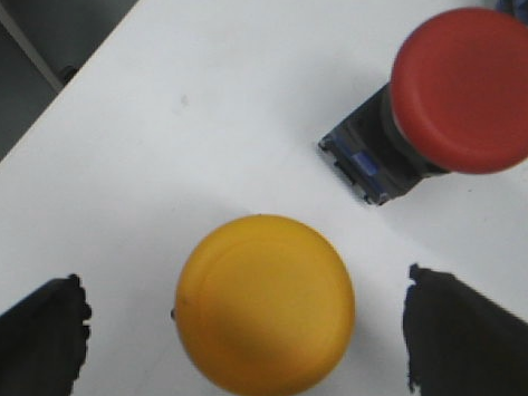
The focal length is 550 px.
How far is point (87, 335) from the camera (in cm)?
12.2
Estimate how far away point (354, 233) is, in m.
0.197
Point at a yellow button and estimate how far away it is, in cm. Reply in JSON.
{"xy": [267, 299], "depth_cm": 11.5}
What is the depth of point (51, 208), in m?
0.190
